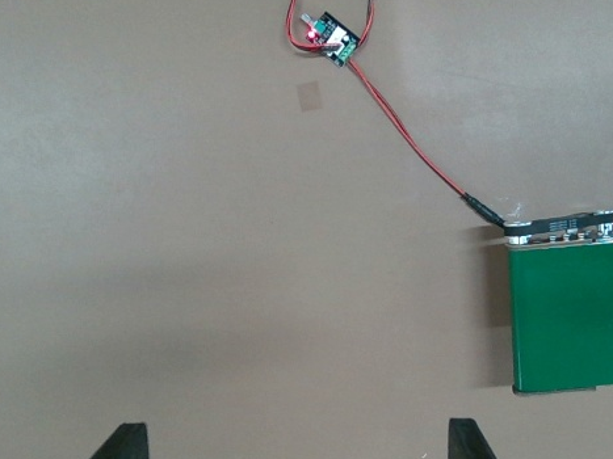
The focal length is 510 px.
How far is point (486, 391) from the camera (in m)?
0.592
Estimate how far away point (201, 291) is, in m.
0.580
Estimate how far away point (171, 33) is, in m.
0.541
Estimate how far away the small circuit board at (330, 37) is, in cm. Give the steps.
Actual size ≈ 6.5 cm
Edges: (302, 15), (350, 53)
Size in pixels = √((350 - 302)² + (53 - 15)²) = 61 px
Depth = focal length · actual size / size in pixels = 510 · 6.5 / 61 = 54.3 cm
